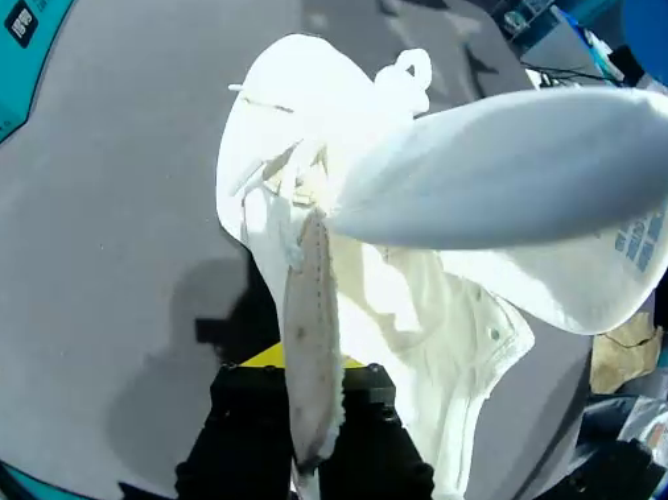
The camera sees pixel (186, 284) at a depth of 0.16 meters.
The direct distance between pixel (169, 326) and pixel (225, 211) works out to 0.08 meters.
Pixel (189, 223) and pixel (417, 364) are 0.18 meters apart.
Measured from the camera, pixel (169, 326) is 0.16 meters away.
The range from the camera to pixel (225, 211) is 0.17 meters.
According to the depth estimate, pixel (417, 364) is 0.17 meters from the camera.
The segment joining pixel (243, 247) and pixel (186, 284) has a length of 0.04 meters.
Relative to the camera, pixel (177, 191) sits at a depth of 0.16 meters.
